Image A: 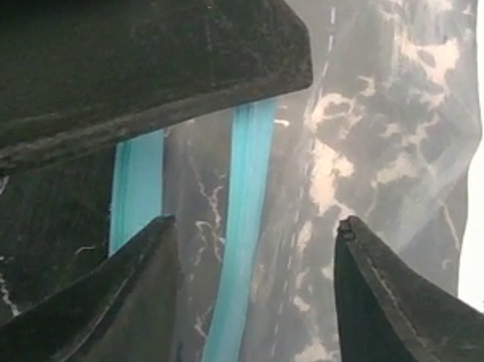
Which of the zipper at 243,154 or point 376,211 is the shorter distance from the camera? the zipper at 243,154
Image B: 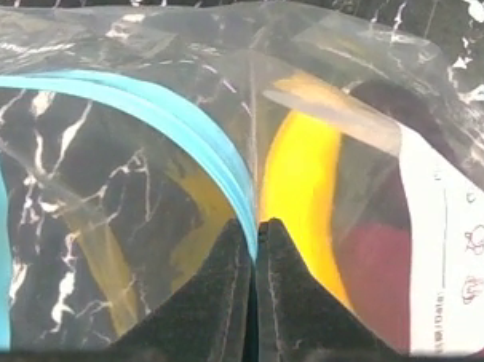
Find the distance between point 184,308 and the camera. roughly 96 mm
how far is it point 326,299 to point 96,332 roughly 204 mm
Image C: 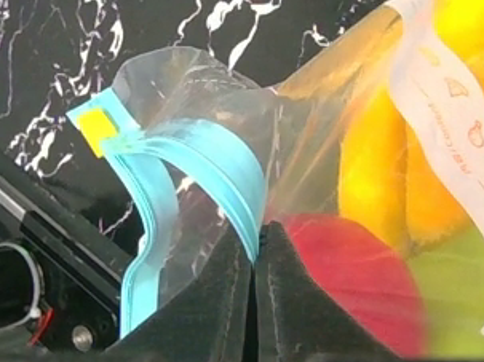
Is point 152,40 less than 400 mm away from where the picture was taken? nope
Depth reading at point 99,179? roughly 517 mm
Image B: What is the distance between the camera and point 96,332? roughly 286 mm
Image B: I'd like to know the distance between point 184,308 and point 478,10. roughly 309 mm
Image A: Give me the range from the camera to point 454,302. roughly 100 mm
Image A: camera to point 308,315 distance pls roughly 286 mm
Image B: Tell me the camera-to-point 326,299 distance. roughly 100 mm
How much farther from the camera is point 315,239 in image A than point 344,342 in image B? 202 mm
